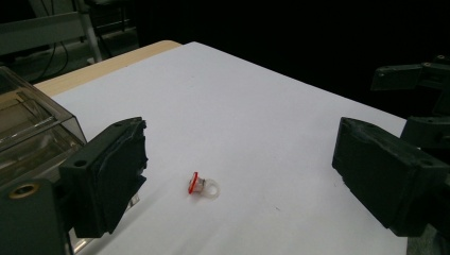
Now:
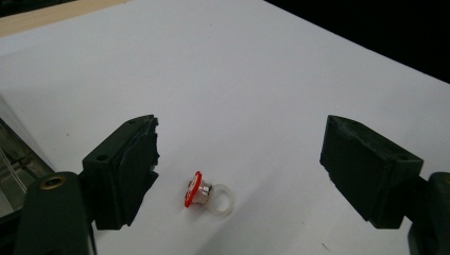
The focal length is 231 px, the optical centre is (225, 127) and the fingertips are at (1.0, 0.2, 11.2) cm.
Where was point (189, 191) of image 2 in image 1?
[190, 184]
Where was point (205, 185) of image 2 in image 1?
[200, 179]
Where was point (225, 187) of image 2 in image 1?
[213, 181]
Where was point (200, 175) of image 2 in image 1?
[196, 174]
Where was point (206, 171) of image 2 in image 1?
[202, 172]
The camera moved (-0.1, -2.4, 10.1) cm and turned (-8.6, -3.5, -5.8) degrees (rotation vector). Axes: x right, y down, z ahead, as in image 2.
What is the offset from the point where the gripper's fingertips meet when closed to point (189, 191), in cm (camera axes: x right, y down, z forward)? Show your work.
Match in image 1: (190, 184)
Lens distortion: small
Without the rotation = (190, 184) rotated by (8.6, 3.5, 5.8) degrees = (201, 145)
Shift in y = 145 − 191 = -46 px
Pixels from centre = 145 − 127 = 18 px
Depth = (focal length × move down − pixels from centre × move ahead) ÷ shift = (231 × (-2.4) − 18 × 10.1) ÷ (-46) = (-554.4 − 181.8) ÷ (-46) = -736.2 ÷ (-46) = 16.0 cm
Right of the camera = (x − centre x) × depth ÷ focal length = (189 − 225) × 16.0 ÷ 231 = -2.5 cm
Down from the camera = (y − centre y) × depth ÷ focal length = (191 − 127) × 16.0 ÷ 231 = 4.4 cm
Offset = (right, down, depth) − fingertips = (-2.5, 4.4, 16.0) − (1.0, 0.2, 11.2) = (-3.5, 4.2, 4.8) cm
Between the fingers? no
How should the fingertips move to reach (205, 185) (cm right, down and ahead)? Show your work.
Match in image 1: (200, 179)
Lens distortion: small
Without the rotation = (200, 179) rotated by (8.6, 3.5, 5.8) degrees = (211, 141)
Shift in y = 141 − 185 = -44 px
Pixels from centre = 141 − 127 = 14 px
Depth = (focal length × move down − pixels from centre × move ahead) ÷ shift = (231 × (-2.4) − 14 × 10.1) ÷ (-44) = (-554.4 − 141.4) ÷ (-44) = -695.8 ÷ (-44) = 15.8 cm
Right of the camera = (x − centre x) × depth ÷ focal length = (205 − 225) × 15.8 ÷ 231 = -1.4 cm
Down from the camera = (y − centre y) × depth ÷ focal length = (185 − 127) × 15.8 ÷ 231 = 4.0 cm
Offset = (right, down, depth) − fingertips = (-1.4, 4.0, 15.8) − (1.0, 0.2, 11.2) = (-2.4, 3.8, 4.6) cm
Between the fingers? no
